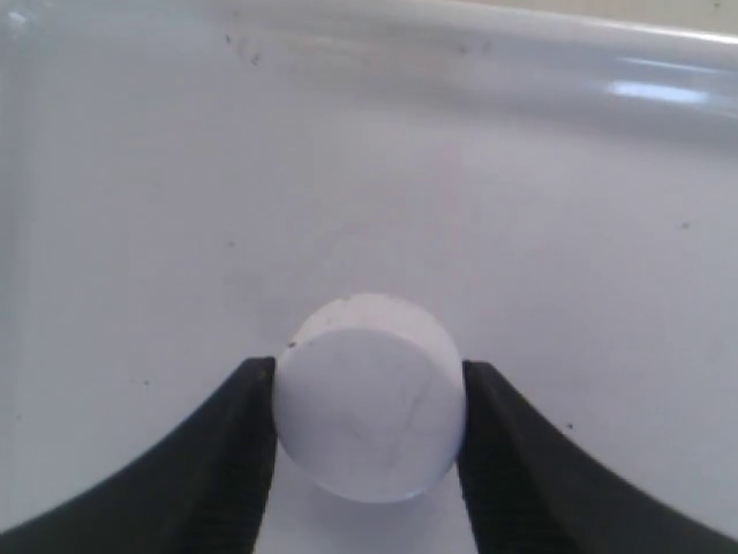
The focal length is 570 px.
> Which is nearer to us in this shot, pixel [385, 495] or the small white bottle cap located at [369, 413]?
Pixel [385, 495] is closer.
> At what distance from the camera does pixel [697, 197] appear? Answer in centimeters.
I'd estimate 12.4 cm.
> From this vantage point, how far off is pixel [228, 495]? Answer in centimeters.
About 8.0 cm from the camera.
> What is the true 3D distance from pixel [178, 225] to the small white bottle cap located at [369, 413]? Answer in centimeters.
About 7.4 cm, straight-line.
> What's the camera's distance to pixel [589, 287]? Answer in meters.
It's 0.130 m away.
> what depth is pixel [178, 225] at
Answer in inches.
5.7 in from the camera.
